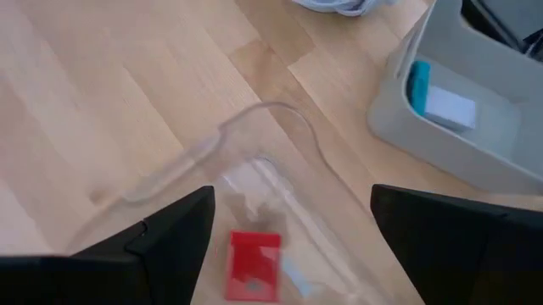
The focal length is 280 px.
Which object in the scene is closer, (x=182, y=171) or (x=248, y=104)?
(x=182, y=171)

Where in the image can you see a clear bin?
(255, 213)

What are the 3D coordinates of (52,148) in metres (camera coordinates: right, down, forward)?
(-0.203, -0.003, 0.254)

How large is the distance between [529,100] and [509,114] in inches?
0.92

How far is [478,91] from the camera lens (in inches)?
13.16

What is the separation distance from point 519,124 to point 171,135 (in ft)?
1.318

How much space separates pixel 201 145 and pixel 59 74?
155 millimetres

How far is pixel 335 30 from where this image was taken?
32.5 cm

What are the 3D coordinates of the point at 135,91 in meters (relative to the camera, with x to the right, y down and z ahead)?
(-0.136, -0.060, 0.276)

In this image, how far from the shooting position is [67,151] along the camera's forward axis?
0.256m

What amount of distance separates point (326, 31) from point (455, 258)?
1.009ft

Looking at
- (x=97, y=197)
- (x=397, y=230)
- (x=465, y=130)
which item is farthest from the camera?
(x=465, y=130)

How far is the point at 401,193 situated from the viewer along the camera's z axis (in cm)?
8.7

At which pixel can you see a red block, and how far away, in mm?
[252,264], 230 mm

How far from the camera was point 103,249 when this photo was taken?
60mm

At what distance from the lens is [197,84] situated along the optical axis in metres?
0.287

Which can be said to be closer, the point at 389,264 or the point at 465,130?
the point at 389,264

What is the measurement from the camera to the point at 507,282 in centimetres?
5.3

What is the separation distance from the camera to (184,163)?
10.61 inches
